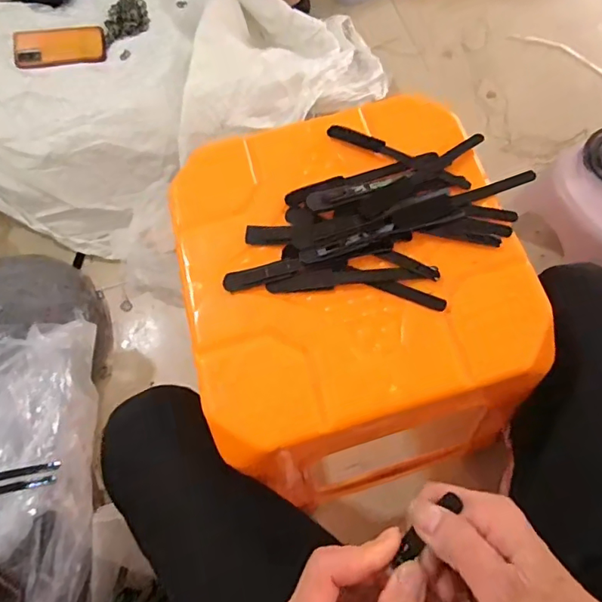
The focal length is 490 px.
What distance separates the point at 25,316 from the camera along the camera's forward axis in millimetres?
882

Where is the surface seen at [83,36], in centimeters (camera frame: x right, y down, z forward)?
(-44.3, -54.8, 101.4)

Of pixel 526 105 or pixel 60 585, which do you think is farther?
pixel 526 105

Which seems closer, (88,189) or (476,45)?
(88,189)

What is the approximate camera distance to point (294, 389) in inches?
15.08

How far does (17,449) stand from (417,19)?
1.27 m

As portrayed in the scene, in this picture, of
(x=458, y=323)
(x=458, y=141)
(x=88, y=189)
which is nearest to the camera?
(x=458, y=323)

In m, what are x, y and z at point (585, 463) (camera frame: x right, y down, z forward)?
(0.268, 0.151, 0.453)

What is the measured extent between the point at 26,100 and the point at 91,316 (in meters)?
0.41

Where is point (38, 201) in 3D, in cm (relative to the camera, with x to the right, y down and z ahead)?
(-48.7, -19.2, 95.8)

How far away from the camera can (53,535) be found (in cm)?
68.6

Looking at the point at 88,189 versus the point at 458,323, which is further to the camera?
the point at 88,189

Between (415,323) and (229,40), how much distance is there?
758 millimetres

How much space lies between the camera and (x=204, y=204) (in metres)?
0.45

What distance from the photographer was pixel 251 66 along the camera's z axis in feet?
2.90

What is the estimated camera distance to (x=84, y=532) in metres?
0.71

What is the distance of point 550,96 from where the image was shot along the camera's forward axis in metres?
1.01

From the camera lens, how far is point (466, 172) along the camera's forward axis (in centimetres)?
41.9

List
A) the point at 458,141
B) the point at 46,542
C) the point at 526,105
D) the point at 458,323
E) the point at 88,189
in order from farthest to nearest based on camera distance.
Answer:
the point at 526,105, the point at 88,189, the point at 46,542, the point at 458,141, the point at 458,323

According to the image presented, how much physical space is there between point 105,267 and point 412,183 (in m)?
0.75

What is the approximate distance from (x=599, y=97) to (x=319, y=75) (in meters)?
0.62

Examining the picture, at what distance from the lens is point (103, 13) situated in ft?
3.37

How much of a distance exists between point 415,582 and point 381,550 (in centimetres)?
2.2
